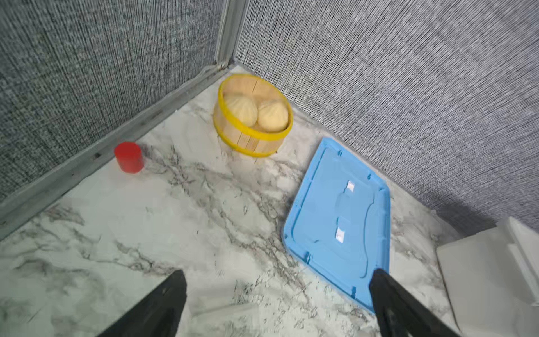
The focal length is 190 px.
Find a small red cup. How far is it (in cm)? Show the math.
Position in the image: (129, 157)
Edges: (125, 142), (134, 173)
Apparent span = sqrt((134 - 125)^2 + (173 - 142)^2) = 32 px
Physical span: about 4.5 cm
Depth = focal length * physical span / apparent span = 190 * 4.5 / 32 = 26.7 cm
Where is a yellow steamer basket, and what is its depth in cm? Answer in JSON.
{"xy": [250, 116], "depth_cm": 36.6}
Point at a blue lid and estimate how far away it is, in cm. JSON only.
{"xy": [338, 213], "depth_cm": 42.2}
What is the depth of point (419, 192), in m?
0.644
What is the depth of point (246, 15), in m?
0.491
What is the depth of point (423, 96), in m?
0.474
